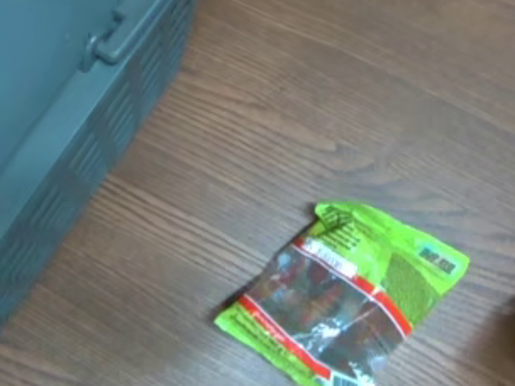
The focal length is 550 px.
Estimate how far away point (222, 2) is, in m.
0.540
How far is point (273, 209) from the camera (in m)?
0.496
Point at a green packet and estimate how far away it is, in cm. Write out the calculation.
Location: (344, 293)
Endpoints: (287, 372), (394, 219)
Span in the image = sqrt((394 - 287)^2 + (372 - 219)^2) = 187 px
Actual span: about 15.7 cm
Distance = focal length * actual span / span in the image = 550 * 15.7 / 187 = 46.2 cm
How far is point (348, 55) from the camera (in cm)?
53.5
